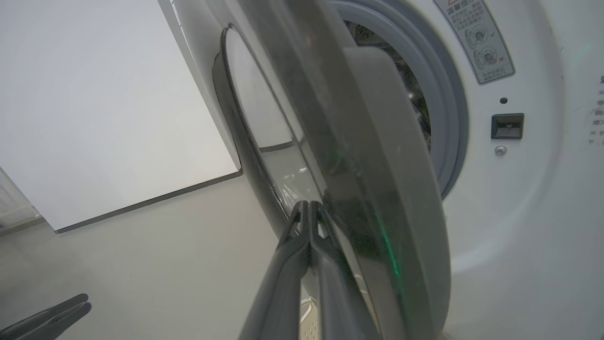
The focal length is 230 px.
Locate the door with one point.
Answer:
(377, 189)

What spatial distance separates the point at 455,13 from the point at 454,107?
0.072 meters

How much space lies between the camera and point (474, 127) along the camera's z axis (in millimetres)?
191

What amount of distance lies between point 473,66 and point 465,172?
9.5cm

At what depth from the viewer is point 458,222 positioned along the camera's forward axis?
0.790 feet

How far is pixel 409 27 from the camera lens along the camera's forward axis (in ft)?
0.610

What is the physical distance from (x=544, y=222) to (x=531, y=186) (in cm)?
3.0

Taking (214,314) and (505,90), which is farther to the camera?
(214,314)

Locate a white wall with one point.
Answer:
[94,94]

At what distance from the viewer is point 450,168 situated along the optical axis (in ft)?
0.728

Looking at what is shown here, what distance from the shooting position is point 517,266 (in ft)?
0.662

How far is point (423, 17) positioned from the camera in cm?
17.8

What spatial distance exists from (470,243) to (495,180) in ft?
0.257

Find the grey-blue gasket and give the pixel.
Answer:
(448,117)

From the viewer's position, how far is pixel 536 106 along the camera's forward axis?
153 mm

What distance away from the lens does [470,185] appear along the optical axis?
0.707 feet

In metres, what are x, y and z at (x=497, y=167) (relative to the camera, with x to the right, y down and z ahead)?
(0.166, -0.001, 0.192)

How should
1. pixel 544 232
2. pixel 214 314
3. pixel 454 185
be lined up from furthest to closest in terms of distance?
pixel 214 314 > pixel 454 185 > pixel 544 232

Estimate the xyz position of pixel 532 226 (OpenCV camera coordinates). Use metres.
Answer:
(0.188, 0.048, 0.181)
